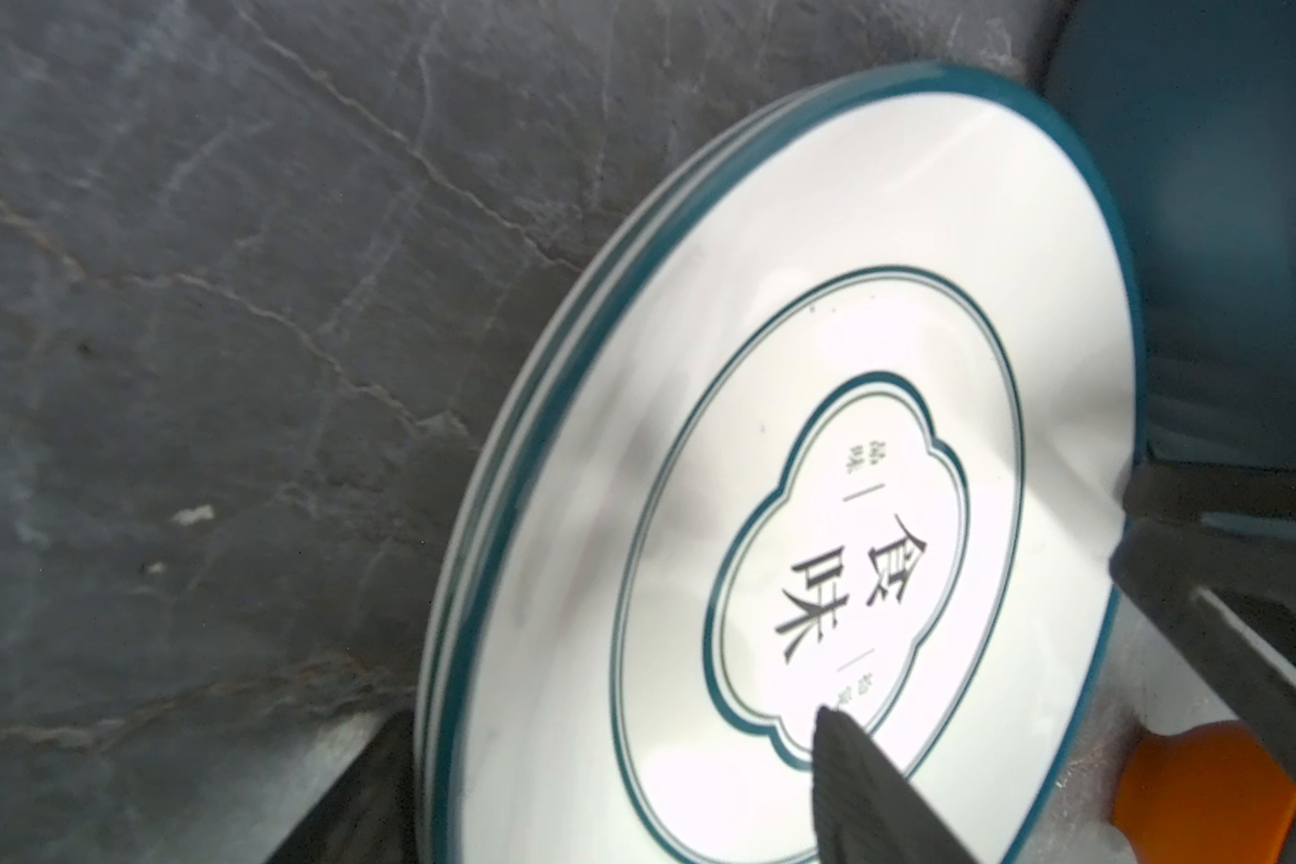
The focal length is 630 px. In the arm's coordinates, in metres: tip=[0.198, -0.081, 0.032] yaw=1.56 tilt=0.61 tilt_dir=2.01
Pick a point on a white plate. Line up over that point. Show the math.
White plate: at (792, 509)
Where the gripper would land: (589, 704)
Gap right in the picture ≈ 0.048 m
Gap up in the picture ≈ 0.019 m
Picture right, in the arm's axes = (cos(yaw), sin(yaw)) = (cos(1.56), sin(1.56)) = (0.011, 1.000)
Picture up, in the arm's axes = (-sin(yaw), cos(yaw)) = (-1.000, 0.011)
Move = gap right × picture right + gap up × picture up = 0.048 × (0.011, 1.000) + 0.019 × (-1.000, 0.011) = (-0.018, 0.048) m
Goal = tip + move = (0.198, -0.081) + (-0.018, 0.048) = (0.180, -0.033) m
Distance to move = √((-0.018)² + 0.048²) = 0.051 m
Lined up already (within 0.02 m)? 0.051 ≥ 0.02, so no
